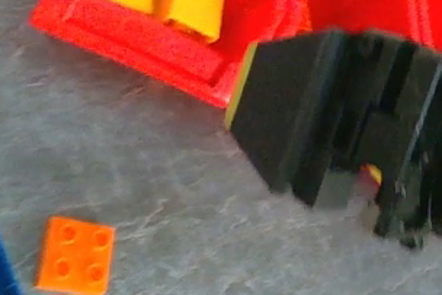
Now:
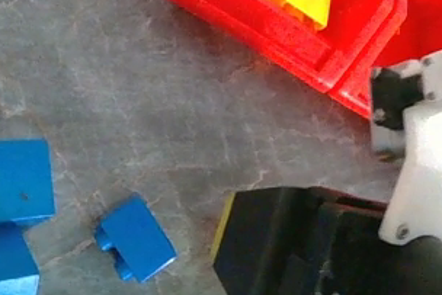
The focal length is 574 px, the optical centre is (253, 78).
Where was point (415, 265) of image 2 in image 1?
moved
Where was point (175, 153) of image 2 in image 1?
[56, 194]
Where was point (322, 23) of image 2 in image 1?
[212, 36]
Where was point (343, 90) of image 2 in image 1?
hidden
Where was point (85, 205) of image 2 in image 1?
out of view
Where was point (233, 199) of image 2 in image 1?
moved
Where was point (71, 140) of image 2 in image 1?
out of view
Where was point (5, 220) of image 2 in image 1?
out of view
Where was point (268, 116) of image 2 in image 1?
[166, 139]
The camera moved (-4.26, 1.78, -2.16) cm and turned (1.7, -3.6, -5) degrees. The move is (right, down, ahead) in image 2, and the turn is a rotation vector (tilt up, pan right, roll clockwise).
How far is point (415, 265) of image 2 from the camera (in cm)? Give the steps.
Match in image 1: it moved, so can't triangulate
Depth ≈ 20.2 cm
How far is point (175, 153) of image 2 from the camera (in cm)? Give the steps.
Match in image 1: (56, 194)
Lens distortion: small
With the camera's turn undone = (56, 194) rotated by (-1.7, 3.6, 5) degrees = (85, 193)
Disparity in x = 85 - 175 = -90 px
Pixels from centre = 85 - 253 = -168 px
Depth = (focal length * move right - pixels from centre * move ahead) / disparity = (574 * (-4.26) - (-168) * (-2.16)) / (-90) = (-2445.24 - 362.88) / (-90) = -2808.12 / (-90) = 31.2 cm
